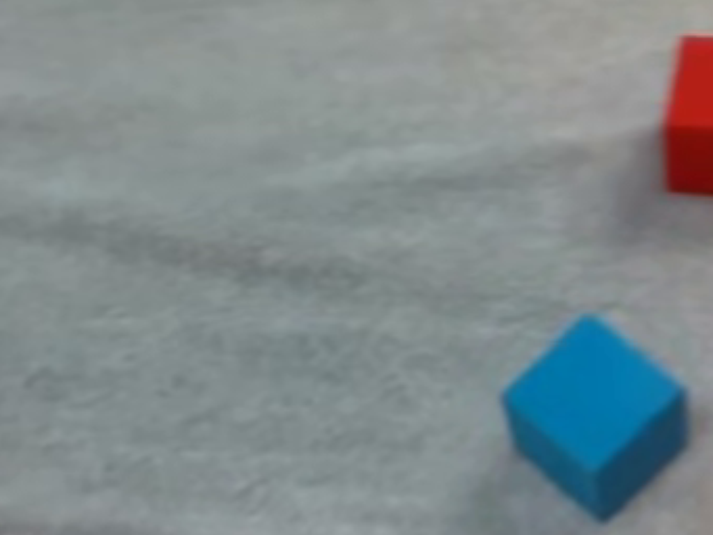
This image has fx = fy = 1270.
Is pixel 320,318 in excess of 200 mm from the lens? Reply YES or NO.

YES.

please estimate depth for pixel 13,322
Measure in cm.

Approx. 49.8 cm.

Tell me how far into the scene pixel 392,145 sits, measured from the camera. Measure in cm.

Approx. 50.4 cm.

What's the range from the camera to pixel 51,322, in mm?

Approx. 494 mm.

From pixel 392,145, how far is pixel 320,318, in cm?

Approx. 8.0 cm.

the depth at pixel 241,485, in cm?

Approx. 44.0 cm.

